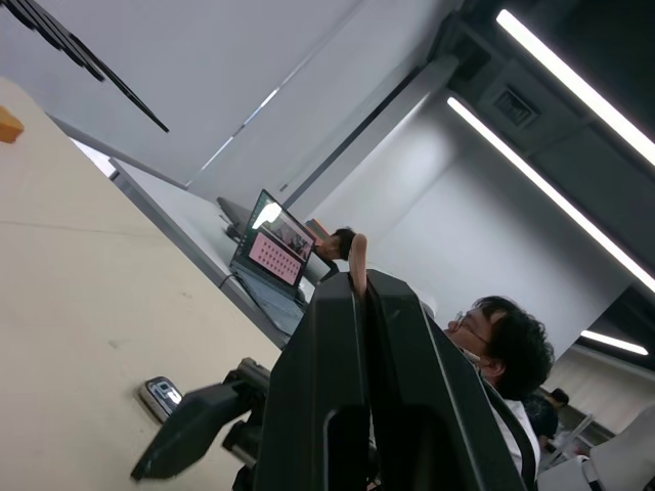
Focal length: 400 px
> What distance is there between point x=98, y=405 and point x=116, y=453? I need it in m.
Roughly 0.038 m in a straight line.
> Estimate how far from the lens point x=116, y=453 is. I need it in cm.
Depth: 24.2 cm.
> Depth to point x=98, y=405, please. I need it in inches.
It's roughly 10.4 in from the lens.
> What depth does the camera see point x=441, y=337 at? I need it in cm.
Depth: 6.9 cm.
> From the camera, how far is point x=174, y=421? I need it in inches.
6.7 in or so.
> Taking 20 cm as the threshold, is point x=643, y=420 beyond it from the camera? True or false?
true
